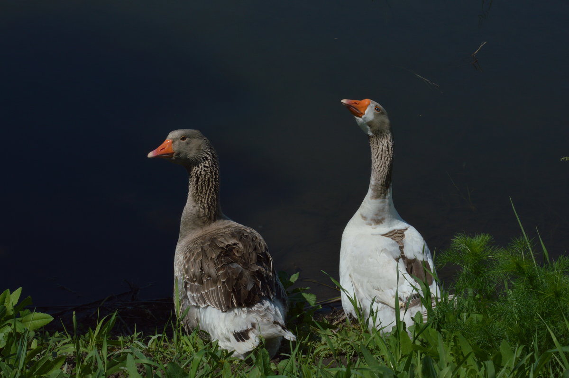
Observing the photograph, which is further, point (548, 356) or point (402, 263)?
point (402, 263)

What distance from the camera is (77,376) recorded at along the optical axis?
5.87 m

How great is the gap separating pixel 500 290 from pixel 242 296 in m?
1.72

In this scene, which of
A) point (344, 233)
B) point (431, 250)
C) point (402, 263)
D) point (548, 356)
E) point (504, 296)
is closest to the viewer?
point (548, 356)

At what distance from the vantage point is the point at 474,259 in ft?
22.6

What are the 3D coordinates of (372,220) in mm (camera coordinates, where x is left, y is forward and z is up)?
(-802, 9875, -286)

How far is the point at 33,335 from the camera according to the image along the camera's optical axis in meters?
6.45

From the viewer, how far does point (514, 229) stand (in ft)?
42.3

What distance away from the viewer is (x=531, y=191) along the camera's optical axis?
13.6m

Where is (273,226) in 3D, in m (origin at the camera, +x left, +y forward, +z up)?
(0.13, 12.24, -0.42)

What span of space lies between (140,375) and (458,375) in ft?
5.63

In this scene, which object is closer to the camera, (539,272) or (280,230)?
(539,272)

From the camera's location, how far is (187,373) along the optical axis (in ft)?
20.2

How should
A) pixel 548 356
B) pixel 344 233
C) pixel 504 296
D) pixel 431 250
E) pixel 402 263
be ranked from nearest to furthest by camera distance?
pixel 548 356 < pixel 504 296 < pixel 402 263 < pixel 344 233 < pixel 431 250

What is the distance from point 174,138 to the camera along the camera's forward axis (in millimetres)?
9672

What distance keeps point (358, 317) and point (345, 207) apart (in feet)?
15.4

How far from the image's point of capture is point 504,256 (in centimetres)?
657

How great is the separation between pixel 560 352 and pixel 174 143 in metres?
5.05

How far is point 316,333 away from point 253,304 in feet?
3.91

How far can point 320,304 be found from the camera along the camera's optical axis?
10047mm

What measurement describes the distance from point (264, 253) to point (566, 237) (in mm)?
5332

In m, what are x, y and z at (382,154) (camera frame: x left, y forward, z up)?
(-0.92, 10.18, 0.33)

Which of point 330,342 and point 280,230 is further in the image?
point 280,230
